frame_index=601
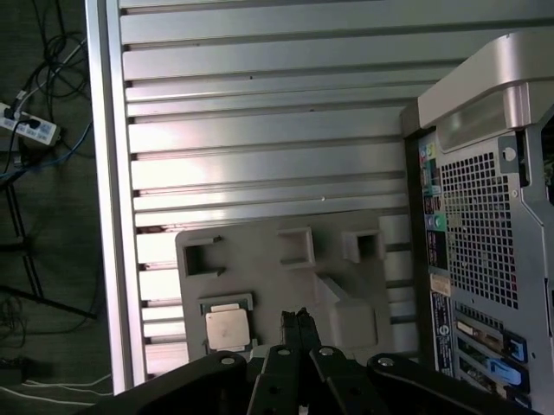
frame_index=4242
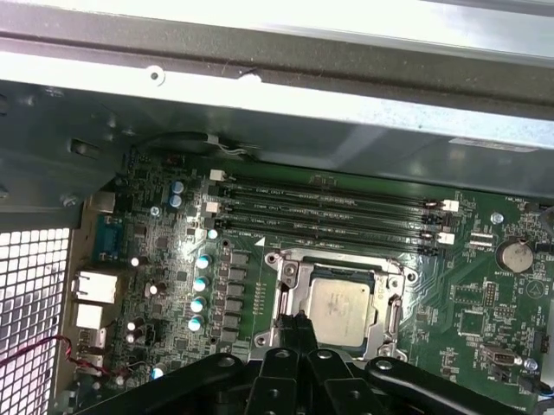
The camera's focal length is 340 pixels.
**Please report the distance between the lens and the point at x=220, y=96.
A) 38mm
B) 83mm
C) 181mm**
B

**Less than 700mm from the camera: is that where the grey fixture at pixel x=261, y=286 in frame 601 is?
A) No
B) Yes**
B

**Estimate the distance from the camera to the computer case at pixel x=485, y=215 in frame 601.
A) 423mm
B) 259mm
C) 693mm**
B

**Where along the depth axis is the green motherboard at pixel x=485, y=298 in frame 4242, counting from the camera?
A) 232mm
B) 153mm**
A

